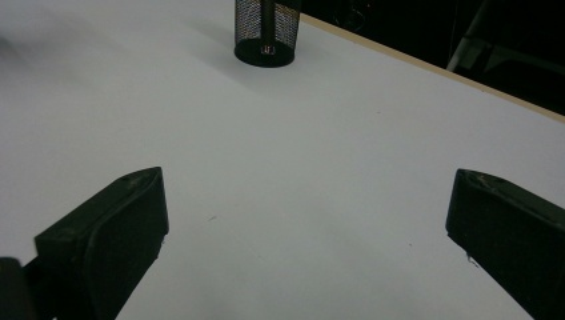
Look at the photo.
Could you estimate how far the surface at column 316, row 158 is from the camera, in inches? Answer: 10.0
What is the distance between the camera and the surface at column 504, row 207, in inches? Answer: 2.8
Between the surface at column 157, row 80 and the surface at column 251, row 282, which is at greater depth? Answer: surface at column 157, row 80
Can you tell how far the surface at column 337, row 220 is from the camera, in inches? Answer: 8.2
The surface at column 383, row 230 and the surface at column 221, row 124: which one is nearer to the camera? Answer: surface at column 383, row 230
